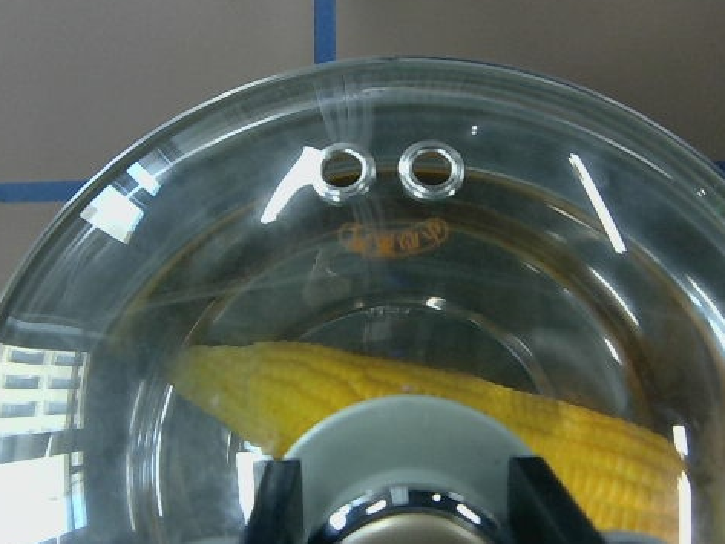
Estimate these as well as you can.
Query: how far between pixel x=501, y=428 and pixel x=705, y=282
A: 0.096 metres B: 0.154 metres
Result: A
Query: what is distance of pixel x=36, y=98 to the camera
A: 0.551 metres B: 0.341 metres
Result: B
Query: From the camera, how far is pixel x=163, y=19?
A: 0.340 metres B: 1.037 metres C: 0.594 metres D: 1.809 metres
Result: A
Query: Which is farther away in this picture, pixel x=528, y=406 or pixel x=501, y=428?
A: pixel x=528, y=406 B: pixel x=501, y=428
Result: A
Query: Camera distance of pixel x=169, y=258?
A: 0.061 metres B: 0.229 metres C: 0.118 metres D: 0.444 metres
Result: B
Query: At what distance from the camera does pixel x=20, y=114 appear?
A: 0.341 metres B: 0.201 metres C: 0.118 metres D: 0.070 metres
Result: A
Query: Work out how far pixel x=705, y=282 is from the camera's viewpoint.
A: 0.144 metres B: 0.216 metres
Result: B
Query: How much is the distance from pixel x=20, y=114 to pixel x=163, y=19?
A: 0.084 metres B: 0.156 metres C: 0.045 metres D: 0.024 metres
Result: A
